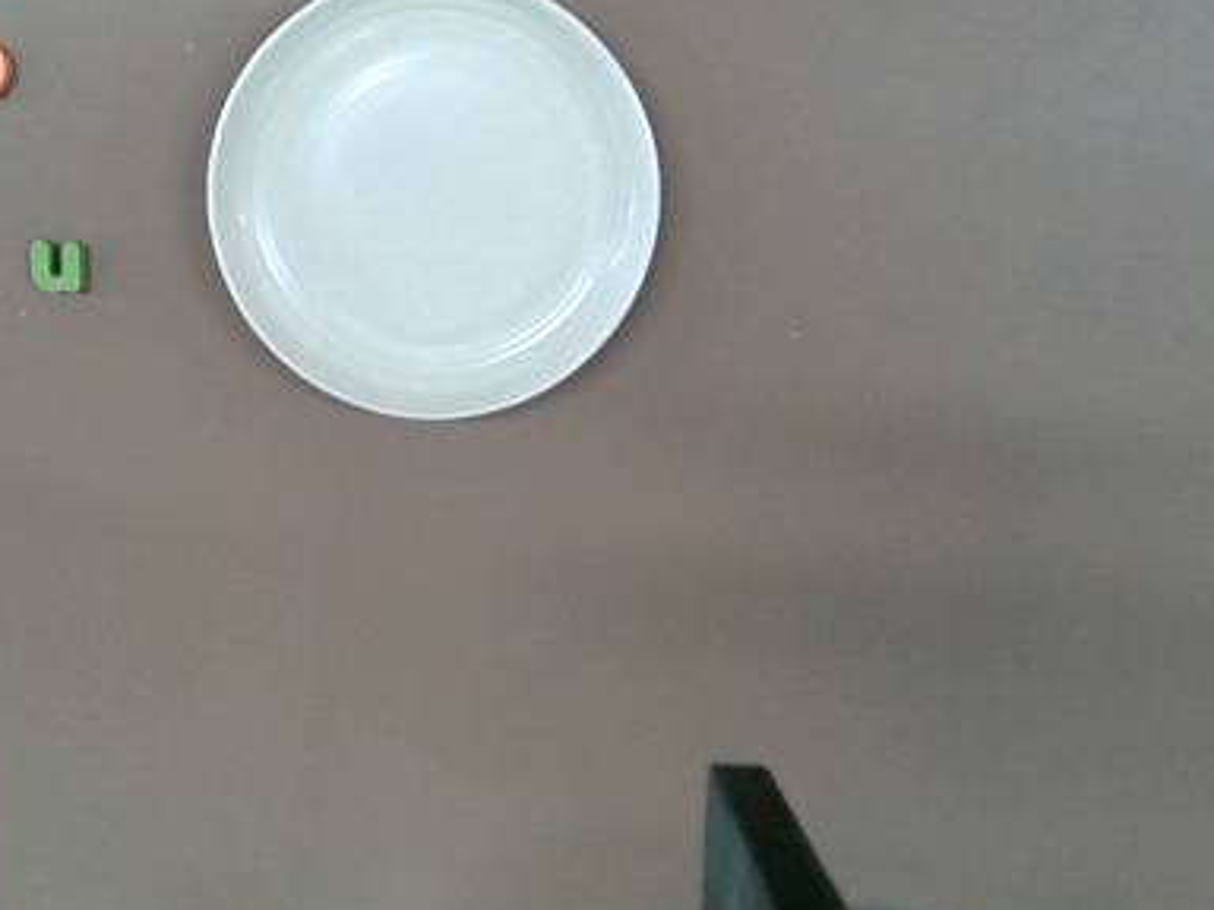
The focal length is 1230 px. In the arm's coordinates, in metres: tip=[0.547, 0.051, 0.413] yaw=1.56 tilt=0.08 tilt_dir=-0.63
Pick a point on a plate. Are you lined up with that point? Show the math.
Plate: at (434, 181)
Spot straight below the gripper: (449, 312)
Gap right in the picture ≈ -0.007 m
Gap up in the picture ≈ 0.061 m
Picture right, in the arm's axes = (cos(yaw), sin(yaw)) = (cos(1.56), sin(1.56)) = (0.011, 1.000)
Picture up, in the arm's axes = (-sin(yaw), cos(yaw)) = (-1.000, 0.011)
Move = gap right * picture right + gap up * picture up = -0.007 * (0.011, 1.000) + 0.061 * (-1.000, 0.011) = (-0.061, -0.006) m
New position = tip + move = (0.547, 0.051) + (-0.061, -0.006) = (0.486, 0.045) m
Distance to move = sqrt((-0.061)^2 + (-0.006)^2) = 0.061 m
Lined up (within 0.02 m)? 0.061 >= 0.02, so no
